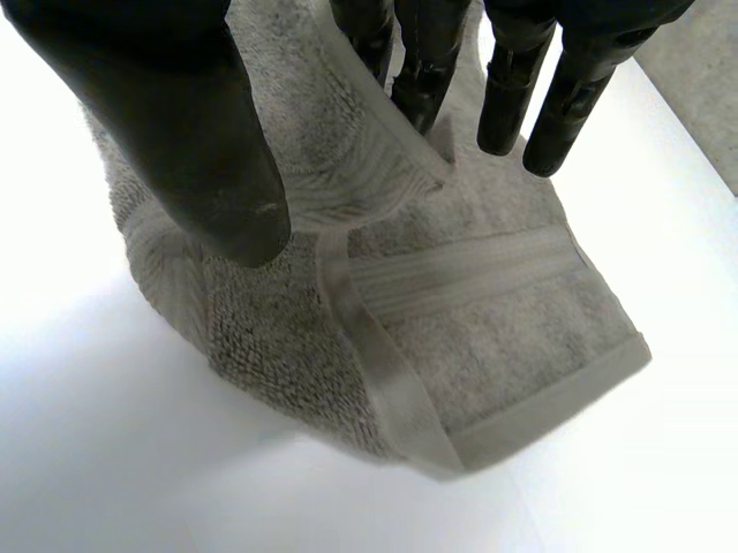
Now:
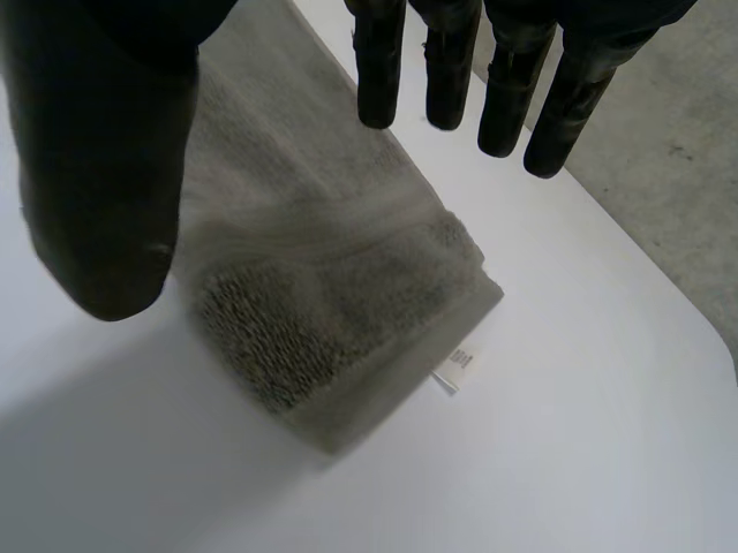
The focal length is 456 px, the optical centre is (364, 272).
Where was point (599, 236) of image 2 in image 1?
out of view
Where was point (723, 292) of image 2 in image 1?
out of view
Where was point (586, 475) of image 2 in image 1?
out of view
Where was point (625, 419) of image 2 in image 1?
out of view
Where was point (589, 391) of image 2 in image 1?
out of view
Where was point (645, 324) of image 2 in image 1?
out of view
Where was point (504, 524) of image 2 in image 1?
out of view
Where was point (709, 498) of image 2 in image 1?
out of view
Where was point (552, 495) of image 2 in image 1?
out of view
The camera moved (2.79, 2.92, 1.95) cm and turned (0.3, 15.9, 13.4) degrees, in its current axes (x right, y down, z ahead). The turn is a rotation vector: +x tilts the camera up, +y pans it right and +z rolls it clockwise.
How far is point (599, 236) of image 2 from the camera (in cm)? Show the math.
Same point in image 1: out of view, so can't triangulate
Depth by eye ~ 52.2 cm
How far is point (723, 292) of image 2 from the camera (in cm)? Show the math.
Same point in image 1: out of view, so can't triangulate
Depth by eye ~ 57.5 cm
